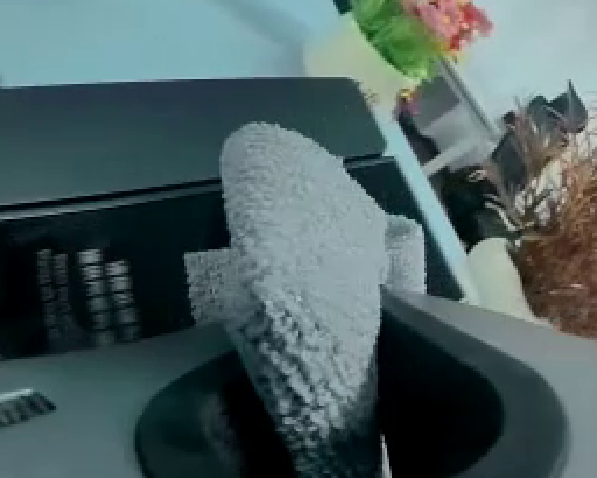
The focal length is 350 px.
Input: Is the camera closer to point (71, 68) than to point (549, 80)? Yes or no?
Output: Yes
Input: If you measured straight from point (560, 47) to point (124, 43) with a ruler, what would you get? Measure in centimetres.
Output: 316.7 cm
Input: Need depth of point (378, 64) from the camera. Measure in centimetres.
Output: 31.6 cm
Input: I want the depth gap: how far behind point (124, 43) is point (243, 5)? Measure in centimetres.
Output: 12.4 cm
